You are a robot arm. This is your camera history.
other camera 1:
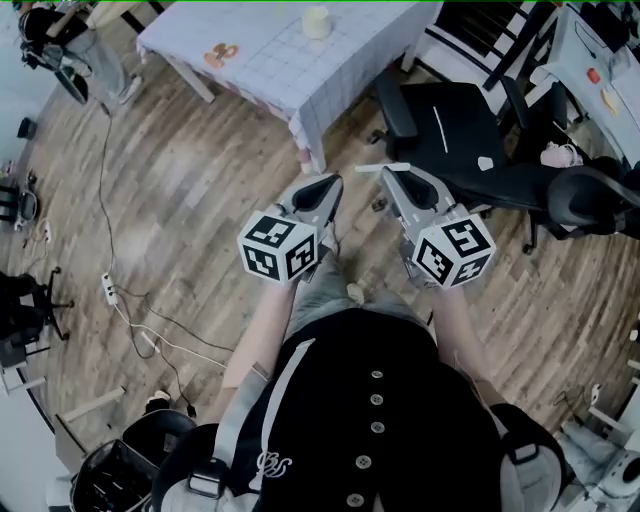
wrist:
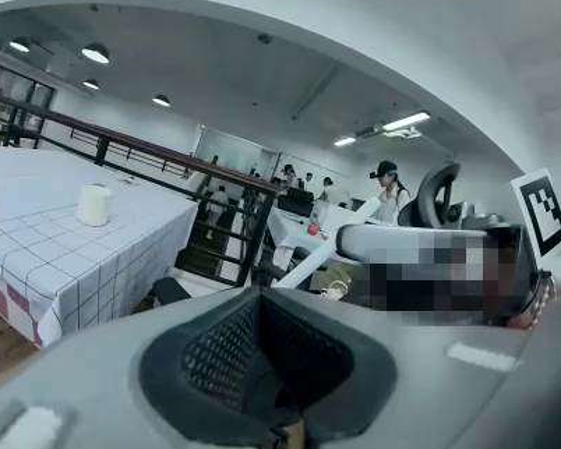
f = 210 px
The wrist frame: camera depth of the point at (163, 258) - 0.81 metres
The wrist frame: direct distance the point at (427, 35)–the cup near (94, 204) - 2.58 metres
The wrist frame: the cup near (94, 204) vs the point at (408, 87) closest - The cup near (94, 204)
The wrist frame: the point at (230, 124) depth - 5.04 metres
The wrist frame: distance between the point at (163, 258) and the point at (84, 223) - 0.42 metres
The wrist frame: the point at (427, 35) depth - 1.25 metres
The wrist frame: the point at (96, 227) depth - 0.43 metres
